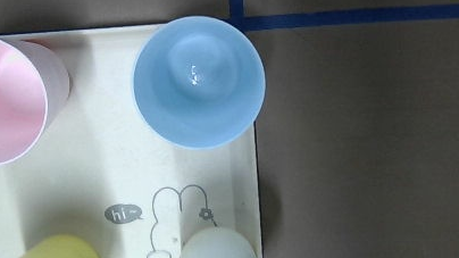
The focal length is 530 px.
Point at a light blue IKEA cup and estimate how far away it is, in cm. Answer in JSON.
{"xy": [199, 84], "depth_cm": 38.4}
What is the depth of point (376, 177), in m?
0.40
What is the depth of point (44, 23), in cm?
37.8
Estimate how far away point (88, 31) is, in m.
0.37
